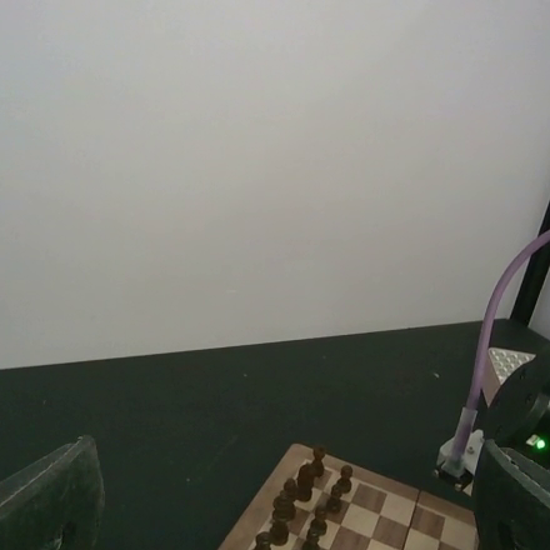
Seen from the wrist camera, the board near (398, 538) sits off the gripper axis vertically, at 315 millimetres down.
Counting only the direction the gripper points, the board near (398, 538) is ahead of the jaw tips by 239 millimetres.
In the left-right direction, the board near (398, 538) is displaced from the claw by 98 millimetres right.
